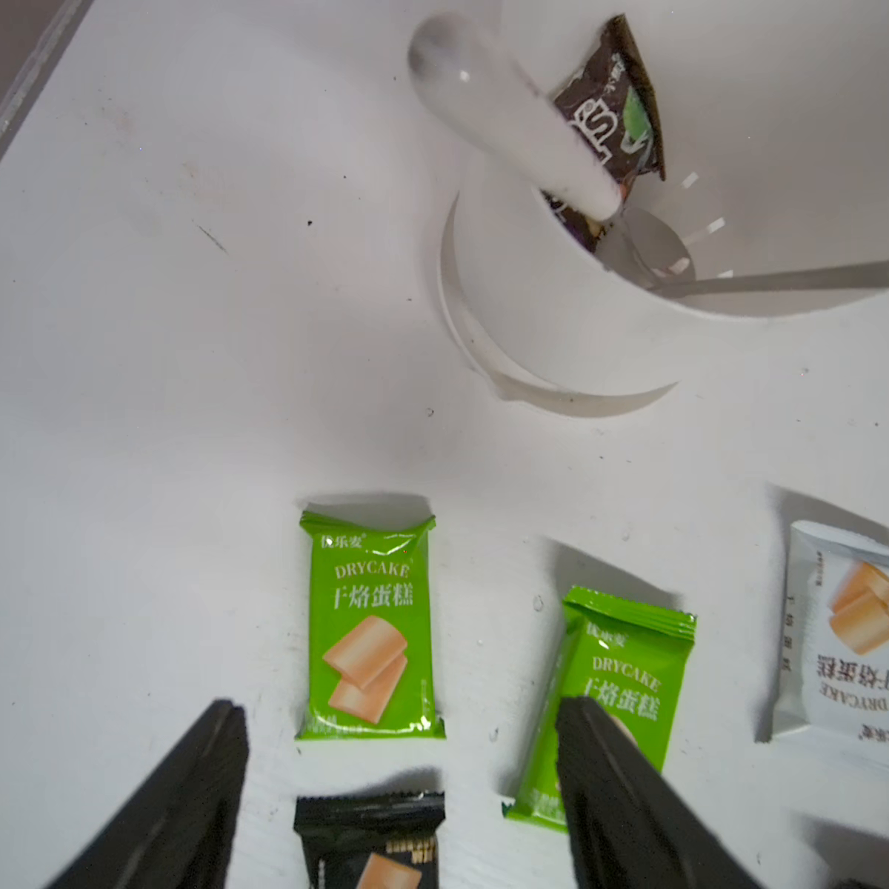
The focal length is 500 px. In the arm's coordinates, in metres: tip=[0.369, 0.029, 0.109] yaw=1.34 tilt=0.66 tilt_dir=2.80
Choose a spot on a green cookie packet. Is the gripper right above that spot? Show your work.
Green cookie packet: at (369, 624)
Spot straight below the gripper: (384, 633)
Gap right in the picture ≈ -0.006 m
Gap up in the picture ≈ 0.004 m
Picture right, in the arm's axes = (cos(yaw), sin(yaw)) = (cos(1.34), sin(1.34)) = (0.229, 0.973)
Picture up, in the arm's axes = (-sin(yaw), cos(yaw)) = (-0.973, 0.229)
Move = gap right * picture right + gap up * picture up = -0.006 * (0.229, 0.973) + 0.004 * (-0.973, 0.229) = (-0.005, -0.005) m
New position = tip + move = (0.369, 0.029) + (-0.005, -0.005) = (0.364, 0.024) m
Distance to move = sqrt((-0.005)^2 + (-0.005)^2) = 0.007 m
Lined up (within 0.02 m)? 0.007 < 0.02, so yes
